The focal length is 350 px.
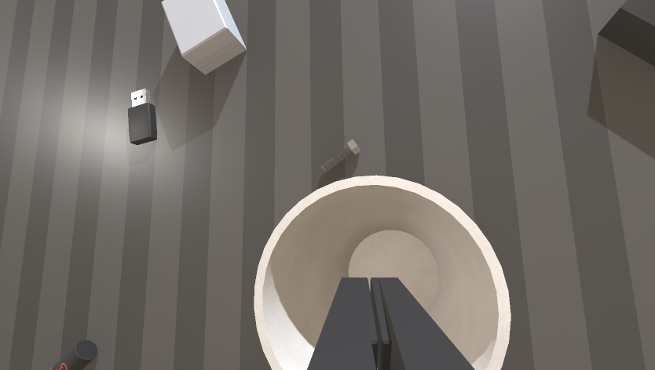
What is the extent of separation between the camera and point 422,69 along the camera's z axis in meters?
0.200

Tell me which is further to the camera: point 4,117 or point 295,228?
point 4,117

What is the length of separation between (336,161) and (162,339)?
154 mm

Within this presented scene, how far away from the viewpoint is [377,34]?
21.0 cm

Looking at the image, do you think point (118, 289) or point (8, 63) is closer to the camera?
point (118, 289)

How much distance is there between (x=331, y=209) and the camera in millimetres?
126

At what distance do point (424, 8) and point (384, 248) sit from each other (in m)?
0.143

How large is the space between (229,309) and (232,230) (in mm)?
46

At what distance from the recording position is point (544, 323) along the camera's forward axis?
0.165m

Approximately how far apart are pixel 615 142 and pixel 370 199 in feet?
0.444

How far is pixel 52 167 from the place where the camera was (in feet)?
0.855

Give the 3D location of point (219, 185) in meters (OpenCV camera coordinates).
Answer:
(-0.069, 0.000, 0.222)

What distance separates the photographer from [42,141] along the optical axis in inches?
10.52

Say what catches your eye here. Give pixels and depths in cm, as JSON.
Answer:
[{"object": "bolt", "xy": [342, 155], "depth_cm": 19.8}, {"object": "cup", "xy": [380, 246], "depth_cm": 18.6}, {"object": "block", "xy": [203, 30], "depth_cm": 21.1}, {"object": "plug", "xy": [142, 118], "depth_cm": 23.6}]

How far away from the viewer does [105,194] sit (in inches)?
9.60

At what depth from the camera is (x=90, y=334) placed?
0.229m

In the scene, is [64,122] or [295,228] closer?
[295,228]

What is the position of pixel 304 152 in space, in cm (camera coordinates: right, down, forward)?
(-1.4, -2.0, 21.0)
